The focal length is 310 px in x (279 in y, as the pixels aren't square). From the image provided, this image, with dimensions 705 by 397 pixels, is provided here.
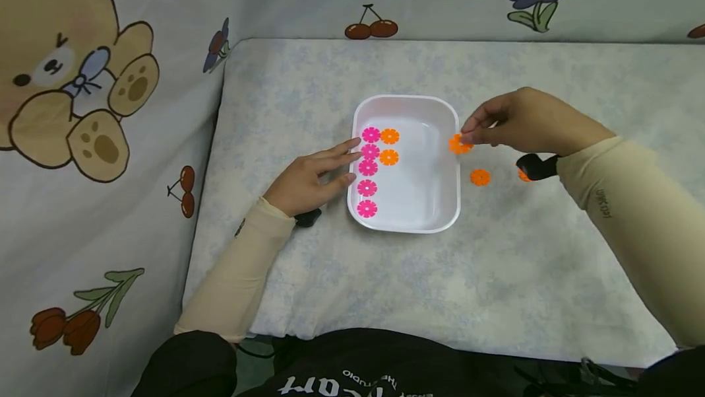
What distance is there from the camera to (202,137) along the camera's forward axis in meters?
0.555

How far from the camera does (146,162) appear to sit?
370mm

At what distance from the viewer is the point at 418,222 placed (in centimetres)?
51.2

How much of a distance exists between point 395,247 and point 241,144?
339mm

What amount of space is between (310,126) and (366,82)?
0.145m

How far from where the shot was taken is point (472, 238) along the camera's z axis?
512 mm

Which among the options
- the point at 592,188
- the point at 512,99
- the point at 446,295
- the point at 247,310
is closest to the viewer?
the point at 592,188

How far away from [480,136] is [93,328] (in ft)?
1.680

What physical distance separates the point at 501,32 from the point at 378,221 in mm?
458

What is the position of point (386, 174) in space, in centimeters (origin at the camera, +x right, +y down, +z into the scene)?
(5.7, -4.5, 53.5)

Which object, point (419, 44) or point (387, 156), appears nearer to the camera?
point (387, 156)

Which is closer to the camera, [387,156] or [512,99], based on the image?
[512,99]

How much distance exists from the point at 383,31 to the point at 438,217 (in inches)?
15.75

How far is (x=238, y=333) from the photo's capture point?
423 mm

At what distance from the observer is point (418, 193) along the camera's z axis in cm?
52.6

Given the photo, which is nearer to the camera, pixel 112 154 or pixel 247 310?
pixel 112 154

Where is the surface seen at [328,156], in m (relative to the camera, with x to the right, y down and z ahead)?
(-0.035, -0.067, 0.444)

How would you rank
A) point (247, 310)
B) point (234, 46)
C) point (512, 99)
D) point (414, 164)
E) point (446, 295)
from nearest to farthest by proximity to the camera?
point (512, 99), point (247, 310), point (446, 295), point (414, 164), point (234, 46)

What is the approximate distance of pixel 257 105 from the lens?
568 millimetres

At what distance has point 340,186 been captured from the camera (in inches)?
17.52

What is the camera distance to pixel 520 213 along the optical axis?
522 millimetres

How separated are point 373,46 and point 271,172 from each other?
341mm

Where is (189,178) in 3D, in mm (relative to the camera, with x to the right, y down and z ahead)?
(-284, -39, 514)
